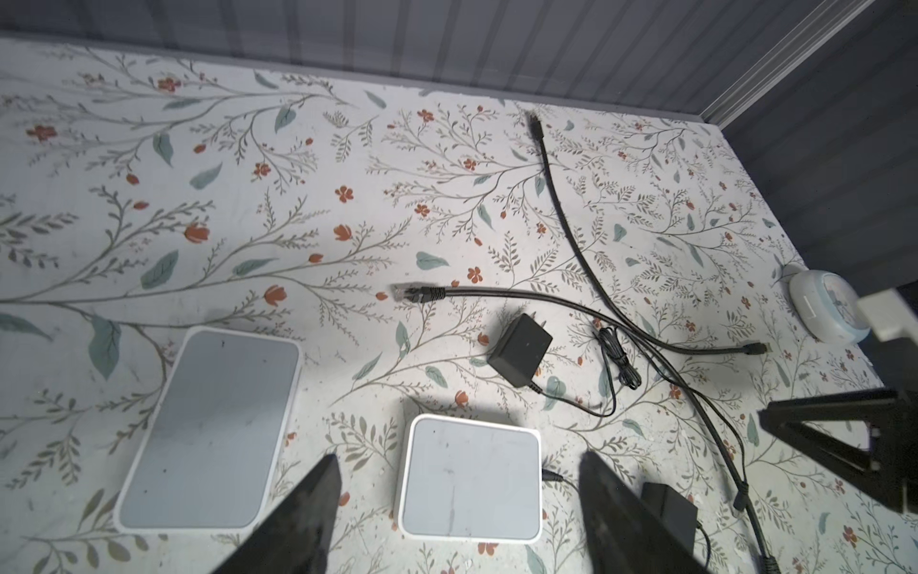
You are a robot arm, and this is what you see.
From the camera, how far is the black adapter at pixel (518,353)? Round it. about 27 cm
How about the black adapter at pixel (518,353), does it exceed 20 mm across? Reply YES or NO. YES
